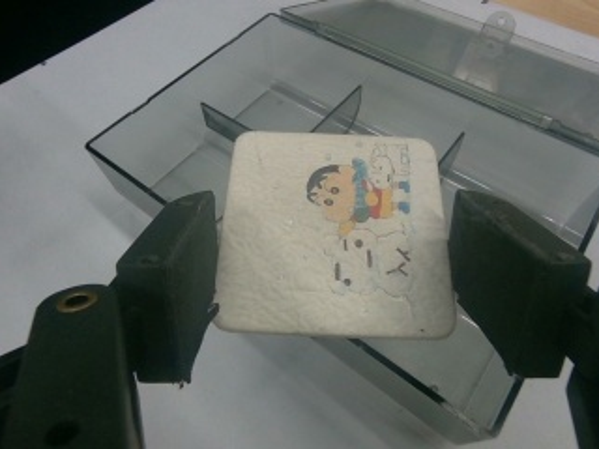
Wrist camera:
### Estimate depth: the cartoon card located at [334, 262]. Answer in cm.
Approximately 9.1 cm.

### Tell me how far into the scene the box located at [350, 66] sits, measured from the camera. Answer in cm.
Around 21.2 cm.

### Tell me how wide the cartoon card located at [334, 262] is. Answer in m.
Somewhere near 0.052 m.

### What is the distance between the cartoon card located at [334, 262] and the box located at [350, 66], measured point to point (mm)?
That's roughly 153 mm.

